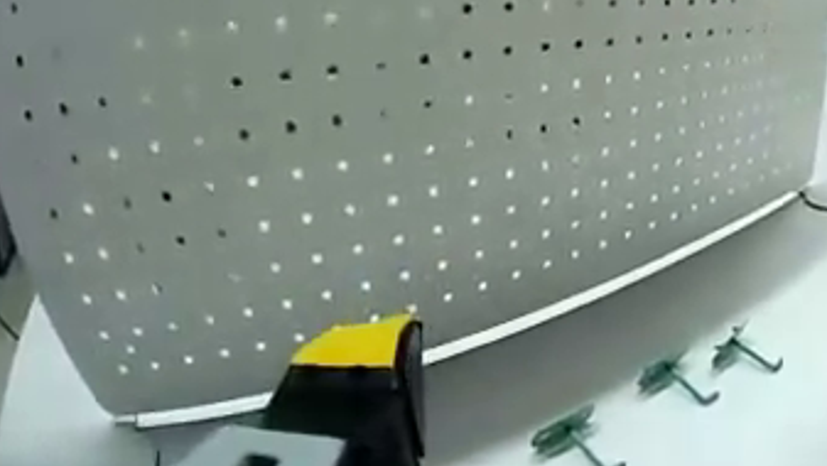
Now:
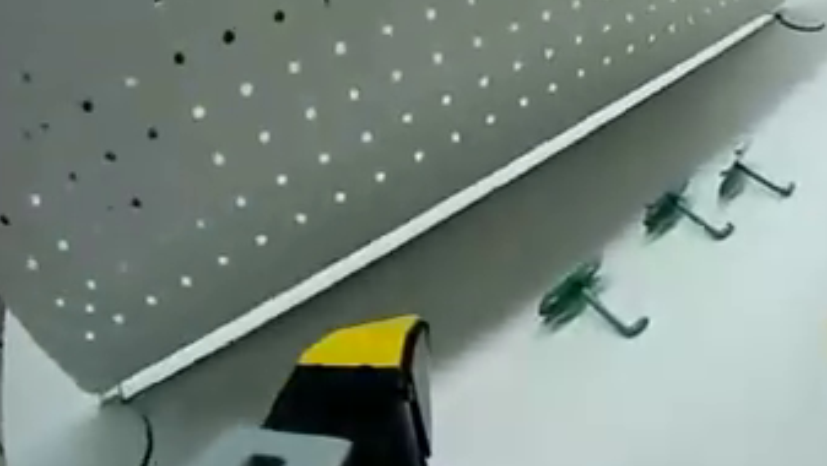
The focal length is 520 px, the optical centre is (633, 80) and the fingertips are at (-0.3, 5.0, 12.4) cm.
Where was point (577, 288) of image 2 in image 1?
[567, 430]
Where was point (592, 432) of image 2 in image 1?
out of view
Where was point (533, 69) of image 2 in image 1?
[560, 204]
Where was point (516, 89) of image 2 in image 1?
[542, 220]
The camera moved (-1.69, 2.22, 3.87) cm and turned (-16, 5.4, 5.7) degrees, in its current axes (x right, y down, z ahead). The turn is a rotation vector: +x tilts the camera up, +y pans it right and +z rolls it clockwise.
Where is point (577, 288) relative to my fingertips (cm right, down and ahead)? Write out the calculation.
Match in image 1: (567, 430)
Lens distortion: too large to triangulate
Depth by eye ≈ 24.6 cm
Right of the camera ≈ -2.8 cm
Down from the camera ≈ 10.5 cm
From the fingertips = (right, down, depth) − fingertips = (-2.8, 10.5, 24.6) − (-0.3, 5.0, 12.4) = (-2.5, 5.5, 12.2) cm
Between the fingers? no
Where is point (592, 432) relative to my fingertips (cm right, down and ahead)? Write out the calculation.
Match in image 1: out of view, so can't triangulate
Depth by eye ≈ 18.4 cm
Right of the camera ≈ -1.8 cm
Down from the camera ≈ 15.0 cm
From the fingertips = (right, down, depth) − fingertips = (-1.8, 15.0, 18.4) − (-0.3, 5.0, 12.4) = (-1.5, 10.0, 6.0) cm
Between the fingers? no
